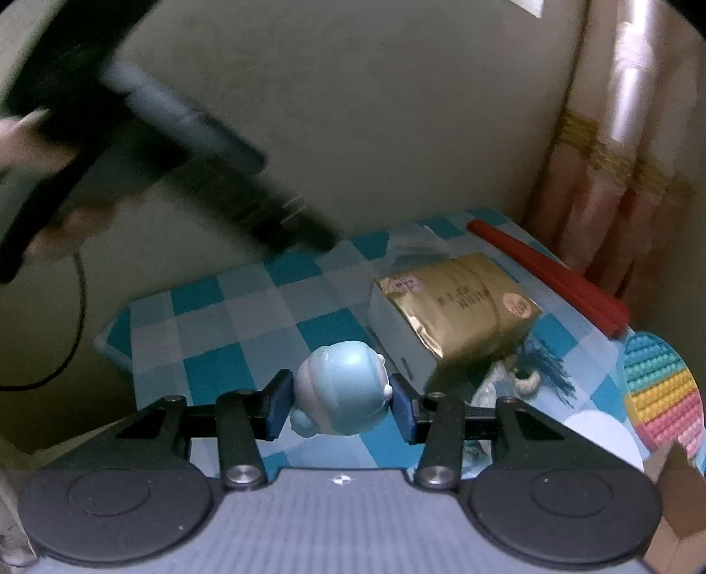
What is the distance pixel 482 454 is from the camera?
0.728ft

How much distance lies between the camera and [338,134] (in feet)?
1.015

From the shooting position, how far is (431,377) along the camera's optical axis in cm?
23.0

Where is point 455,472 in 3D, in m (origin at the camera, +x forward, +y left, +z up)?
(0.061, -0.024, -0.036)

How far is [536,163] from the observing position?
503mm

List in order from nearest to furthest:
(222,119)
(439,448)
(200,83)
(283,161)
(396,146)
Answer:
(439,448) < (200,83) < (222,119) < (283,161) < (396,146)

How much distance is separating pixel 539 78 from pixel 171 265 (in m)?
0.586

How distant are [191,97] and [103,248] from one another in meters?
0.167

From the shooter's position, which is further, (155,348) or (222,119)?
(155,348)

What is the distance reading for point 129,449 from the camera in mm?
61

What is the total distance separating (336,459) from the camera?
0.219 m

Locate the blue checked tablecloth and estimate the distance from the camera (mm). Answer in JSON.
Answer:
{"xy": [221, 318], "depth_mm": 304}

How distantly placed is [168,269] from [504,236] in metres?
0.437

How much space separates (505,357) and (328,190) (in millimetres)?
256

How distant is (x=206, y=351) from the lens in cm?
27.5

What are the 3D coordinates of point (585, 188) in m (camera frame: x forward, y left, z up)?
(0.402, -0.390, 0.183)

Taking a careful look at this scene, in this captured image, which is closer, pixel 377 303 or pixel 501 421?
pixel 501 421

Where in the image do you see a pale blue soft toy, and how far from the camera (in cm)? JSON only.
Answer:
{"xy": [342, 393], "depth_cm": 12.2}

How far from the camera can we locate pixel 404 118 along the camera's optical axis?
1.080ft

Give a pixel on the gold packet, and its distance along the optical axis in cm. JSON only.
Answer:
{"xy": [463, 305], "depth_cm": 25.3}
